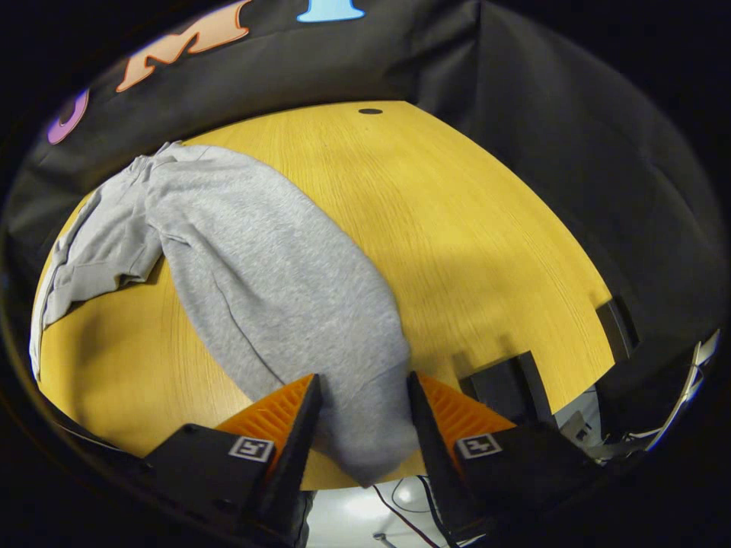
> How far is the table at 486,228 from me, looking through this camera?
0.226 metres
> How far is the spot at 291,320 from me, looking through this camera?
0.163 metres
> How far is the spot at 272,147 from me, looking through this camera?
0.314 metres
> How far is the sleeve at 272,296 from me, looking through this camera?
0.173 metres
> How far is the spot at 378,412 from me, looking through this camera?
0.124 metres
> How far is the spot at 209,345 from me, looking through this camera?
0.145 metres
